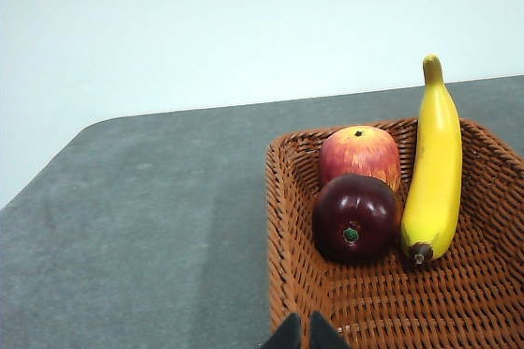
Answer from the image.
If I'm looking through this camera, how far away is the red apple at 359,149?
[1] 0.23 m
[2] 0.48 m
[3] 0.33 m
[4] 0.68 m
[3] 0.33 m
Does the dark maroon fruit measure wider than 0.026 m across?
[1] Yes
[2] No
[1] Yes
Please tell me the depth of the wicker basket as seen from the camera.
[1] 0.06 m
[2] 0.13 m
[3] 0.26 m
[4] 0.03 m
[3] 0.26 m
